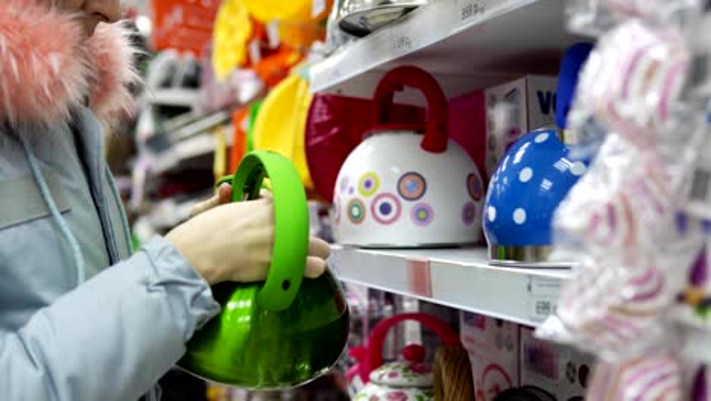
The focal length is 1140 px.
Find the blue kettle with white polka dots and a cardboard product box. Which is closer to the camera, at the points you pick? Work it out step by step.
Blue kettle with white polka dots: pixel (534, 183), depth ≈ 117.0 cm
Cardboard product box: pixel (517, 113), depth ≈ 147.1 cm
Depths: 117.0 < 147.1
Closer: blue kettle with white polka dots
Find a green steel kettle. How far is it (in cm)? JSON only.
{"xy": [275, 306], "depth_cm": 115.8}
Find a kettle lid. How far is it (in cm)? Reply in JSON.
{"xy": [406, 371], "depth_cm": 147.2}
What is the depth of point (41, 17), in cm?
118.4
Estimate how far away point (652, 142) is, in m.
0.843
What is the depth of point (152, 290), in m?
1.124
